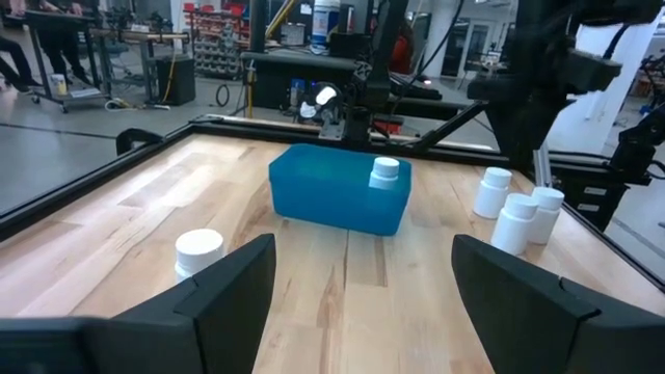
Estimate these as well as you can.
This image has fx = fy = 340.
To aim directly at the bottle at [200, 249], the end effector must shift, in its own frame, down.
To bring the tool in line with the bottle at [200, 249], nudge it left.
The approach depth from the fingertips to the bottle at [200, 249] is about 149 mm.
